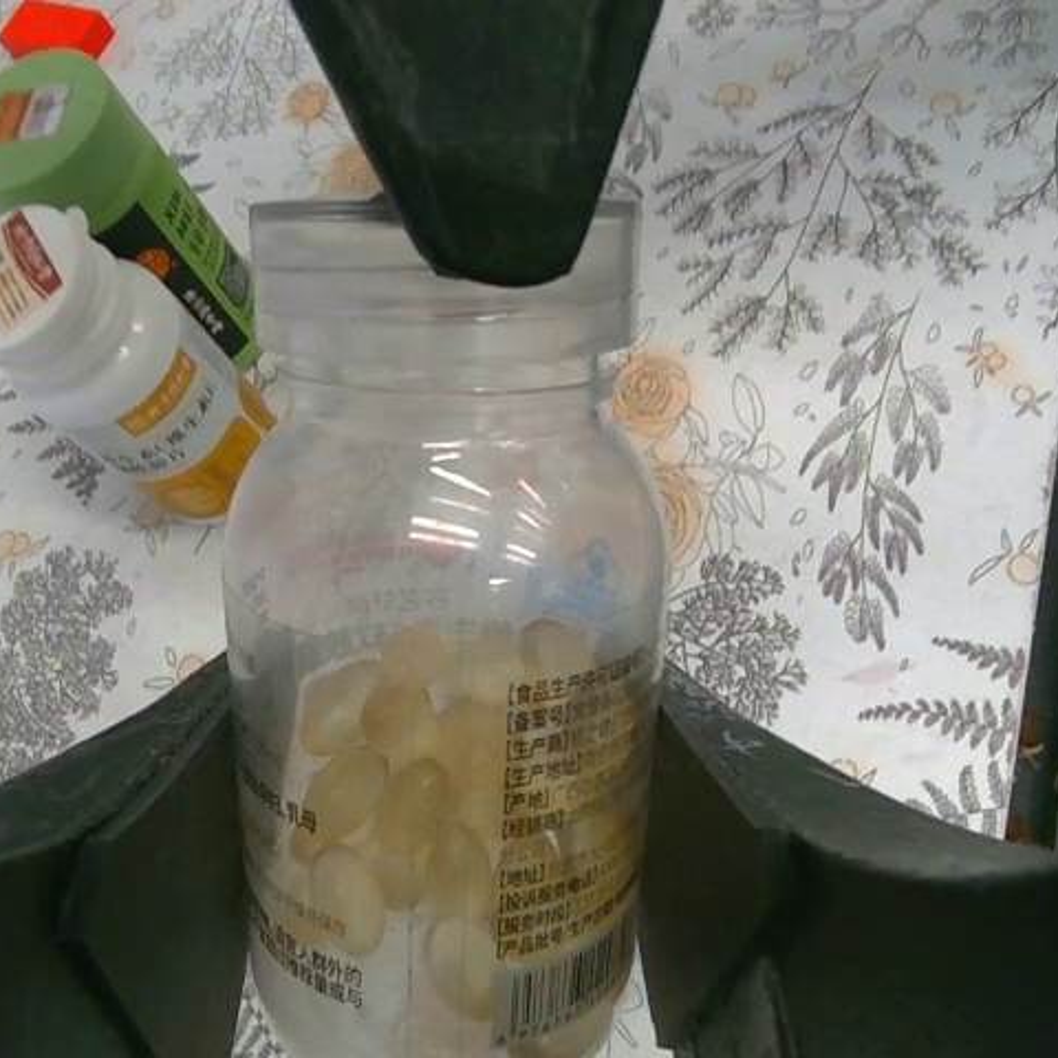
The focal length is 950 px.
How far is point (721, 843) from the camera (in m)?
0.089
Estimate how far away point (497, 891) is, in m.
0.096
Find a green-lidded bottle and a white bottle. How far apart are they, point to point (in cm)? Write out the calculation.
Green-lidded bottle: at (54, 148), depth ≈ 24.8 cm
White bottle: at (120, 373), depth ≈ 24.3 cm
Difference in the image plane ≈ 6.4 cm
Depth difference = 24.8 - 24.3 = 0.5 cm
Straight-line distance = √(difference in the image plane² + depth difference²) = √(6.4² + 0.5²) = 6.4 cm
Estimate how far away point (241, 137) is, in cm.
38.6
